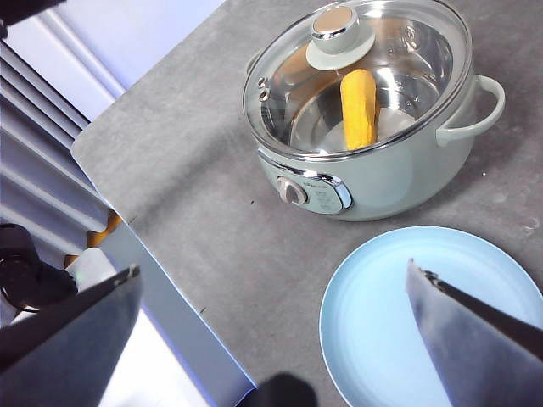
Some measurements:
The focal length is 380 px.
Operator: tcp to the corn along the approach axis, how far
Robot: Looks like 13.5 in.
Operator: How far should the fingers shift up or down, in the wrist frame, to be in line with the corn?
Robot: Should be 0.8 in up.
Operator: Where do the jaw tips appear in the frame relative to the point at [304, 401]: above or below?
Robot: The jaw tips appear above the point at [304, 401] in the frame.
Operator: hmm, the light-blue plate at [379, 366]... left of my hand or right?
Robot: Looks like right.
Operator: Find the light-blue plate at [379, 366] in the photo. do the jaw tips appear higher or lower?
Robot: In the photo, the jaw tips appear higher than the light-blue plate at [379, 366].
